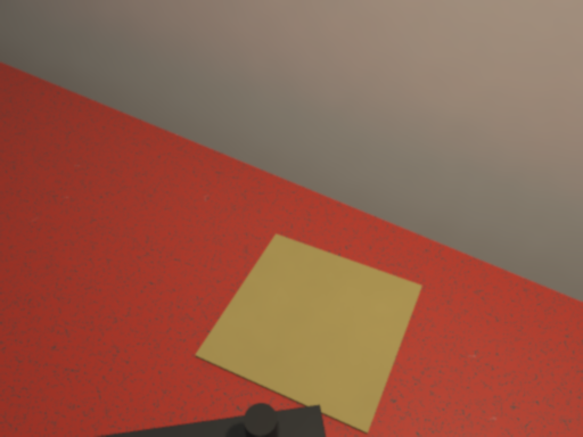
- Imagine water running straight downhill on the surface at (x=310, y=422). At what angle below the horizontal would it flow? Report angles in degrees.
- 0°.
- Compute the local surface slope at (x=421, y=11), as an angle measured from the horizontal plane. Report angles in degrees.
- 90°.
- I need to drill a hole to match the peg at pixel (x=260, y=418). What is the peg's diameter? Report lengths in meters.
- 0.015 metres.
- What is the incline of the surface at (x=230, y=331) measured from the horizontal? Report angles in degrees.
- 0°.
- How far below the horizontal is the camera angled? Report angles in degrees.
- 46°.
